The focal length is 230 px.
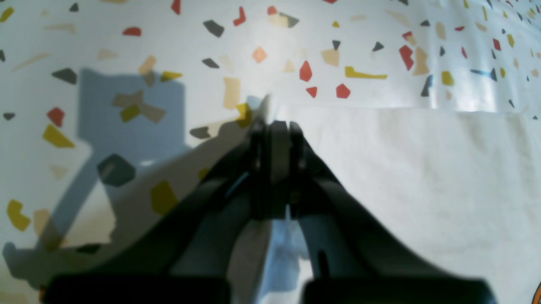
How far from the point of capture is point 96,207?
0.315 ft

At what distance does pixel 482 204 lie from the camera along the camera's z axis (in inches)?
5.74

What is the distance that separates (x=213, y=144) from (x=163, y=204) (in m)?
0.035

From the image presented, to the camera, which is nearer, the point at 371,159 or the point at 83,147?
the point at 83,147

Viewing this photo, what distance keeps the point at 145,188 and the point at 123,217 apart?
0.58 inches

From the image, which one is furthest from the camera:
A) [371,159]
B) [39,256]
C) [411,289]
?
[371,159]

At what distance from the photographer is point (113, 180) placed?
0.322 ft

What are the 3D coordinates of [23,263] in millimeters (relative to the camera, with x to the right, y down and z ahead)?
(-99, 43, 88)

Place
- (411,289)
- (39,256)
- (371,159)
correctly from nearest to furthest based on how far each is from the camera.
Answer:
1. (411,289)
2. (39,256)
3. (371,159)

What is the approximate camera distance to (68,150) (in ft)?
0.312

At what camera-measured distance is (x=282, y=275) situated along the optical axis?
10.4cm

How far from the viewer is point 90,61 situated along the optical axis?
0.328 feet

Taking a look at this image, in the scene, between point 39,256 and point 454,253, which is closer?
point 39,256

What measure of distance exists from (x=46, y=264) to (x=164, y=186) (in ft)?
0.172

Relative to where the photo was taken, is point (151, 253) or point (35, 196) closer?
point (151, 253)

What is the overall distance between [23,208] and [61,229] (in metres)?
0.016

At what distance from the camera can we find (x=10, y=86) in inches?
3.59

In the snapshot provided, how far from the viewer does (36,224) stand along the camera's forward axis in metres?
0.090

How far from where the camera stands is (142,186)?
0.101m

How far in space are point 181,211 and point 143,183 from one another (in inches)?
1.89

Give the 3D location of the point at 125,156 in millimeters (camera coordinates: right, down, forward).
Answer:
(-65, 1, 100)

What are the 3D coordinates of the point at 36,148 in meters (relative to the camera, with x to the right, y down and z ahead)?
(-0.097, -0.002, 0.092)
